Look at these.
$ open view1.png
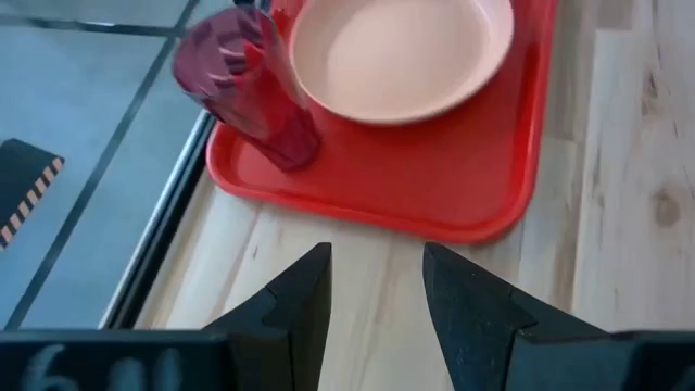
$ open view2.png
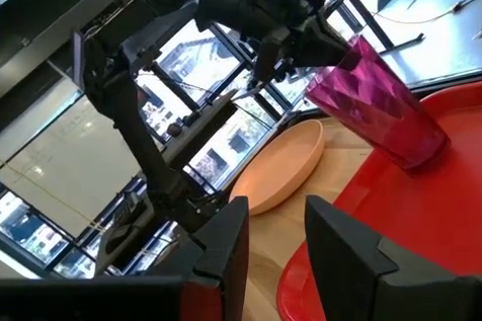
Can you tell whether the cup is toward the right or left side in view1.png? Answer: Left
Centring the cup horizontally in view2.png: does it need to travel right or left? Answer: Left
